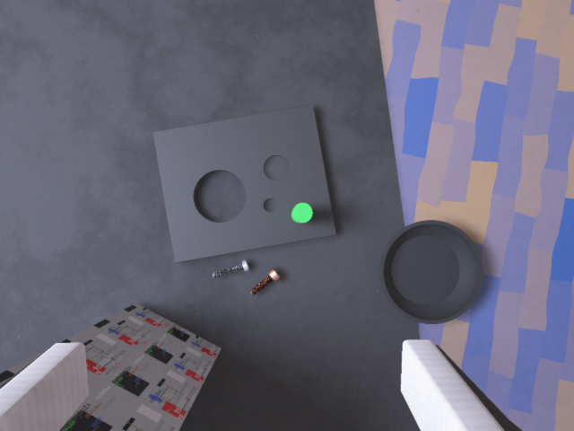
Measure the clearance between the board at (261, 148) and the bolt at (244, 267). ~0.8 centimetres.
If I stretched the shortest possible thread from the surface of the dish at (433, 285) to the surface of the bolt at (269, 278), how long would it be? ~8.1 centimetres.
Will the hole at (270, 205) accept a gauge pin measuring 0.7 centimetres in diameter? Yes.
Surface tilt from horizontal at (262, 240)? ~0 degrees.
